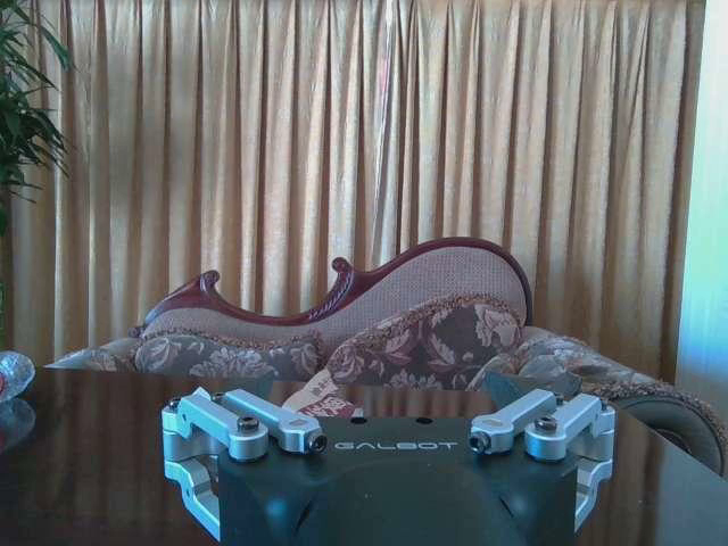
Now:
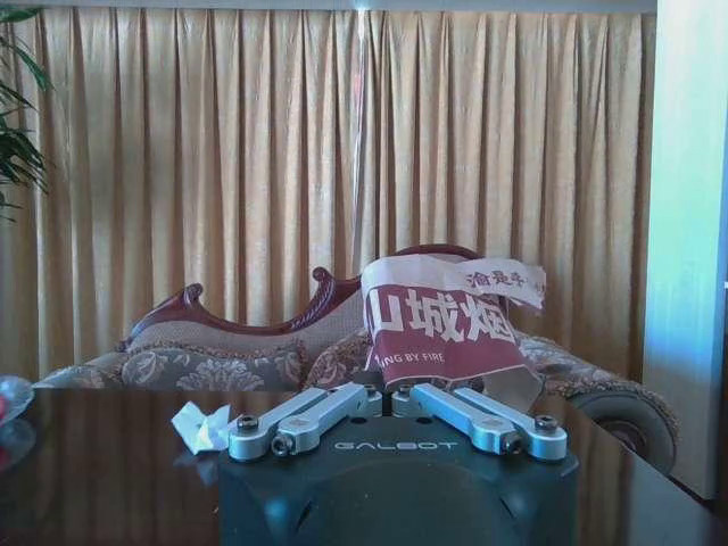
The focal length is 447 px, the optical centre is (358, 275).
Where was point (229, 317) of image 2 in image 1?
[245, 306]
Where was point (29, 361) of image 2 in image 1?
[44, 342]
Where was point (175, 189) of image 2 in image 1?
[195, 174]
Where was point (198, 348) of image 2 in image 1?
[213, 336]
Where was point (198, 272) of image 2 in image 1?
[215, 260]
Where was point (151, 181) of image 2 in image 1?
[171, 166]
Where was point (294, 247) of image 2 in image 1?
[313, 237]
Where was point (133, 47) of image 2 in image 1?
[157, 28]
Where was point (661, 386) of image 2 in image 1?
[696, 394]
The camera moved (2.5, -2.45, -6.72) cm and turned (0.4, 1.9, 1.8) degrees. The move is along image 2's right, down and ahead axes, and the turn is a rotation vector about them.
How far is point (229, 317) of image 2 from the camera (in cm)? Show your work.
In image 1: (245, 306)
Lens distortion: small
With the camera's turn undone = (245, 306) rotated by (-0.4, -1.9, -1.8) degrees = (230, 313)
Disparity in y = 313 - 317 = -4 px, too small to triangulate
Depth by eye ≈ 248.2 cm
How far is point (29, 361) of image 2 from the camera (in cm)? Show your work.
In image 1: (44, 342)
Lens distortion: small
With the camera's turn undone = (44, 342) rotated by (-0.4, -1.9, -1.8) degrees = (23, 357)
Disparity in x = 23 - 29 = -6 px, too small to triangulate
Depth by eye ≈ 250.1 cm
